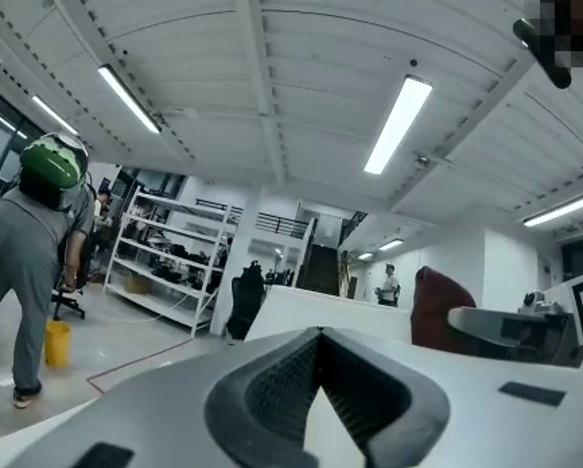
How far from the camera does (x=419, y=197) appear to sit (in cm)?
289.4

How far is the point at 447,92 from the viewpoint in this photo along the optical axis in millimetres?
1224

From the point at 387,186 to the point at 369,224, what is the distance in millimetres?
1413

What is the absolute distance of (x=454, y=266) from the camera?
2746 mm

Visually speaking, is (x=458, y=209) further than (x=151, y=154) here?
No

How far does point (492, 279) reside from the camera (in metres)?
2.033

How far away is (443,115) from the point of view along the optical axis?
1.453m

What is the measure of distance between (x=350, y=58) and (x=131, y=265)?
412.6cm

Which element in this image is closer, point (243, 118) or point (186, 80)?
point (186, 80)

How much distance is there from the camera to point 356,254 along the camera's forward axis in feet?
16.712

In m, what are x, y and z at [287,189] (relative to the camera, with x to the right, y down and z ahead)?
(-0.079, -0.797, 3.587)

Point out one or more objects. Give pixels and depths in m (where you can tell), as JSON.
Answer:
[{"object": "cloth", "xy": [438, 308], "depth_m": 0.176}, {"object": "shade", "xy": [302, 310]}]

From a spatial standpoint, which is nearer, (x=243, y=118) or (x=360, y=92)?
(x=360, y=92)

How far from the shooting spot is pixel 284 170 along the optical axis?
135.33 inches

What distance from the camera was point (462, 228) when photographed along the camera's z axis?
8.934ft

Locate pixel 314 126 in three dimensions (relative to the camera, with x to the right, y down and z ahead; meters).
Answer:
(0.246, -1.258, 2.179)

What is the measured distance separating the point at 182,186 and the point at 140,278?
3.450m

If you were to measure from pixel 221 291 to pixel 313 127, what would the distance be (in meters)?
2.709
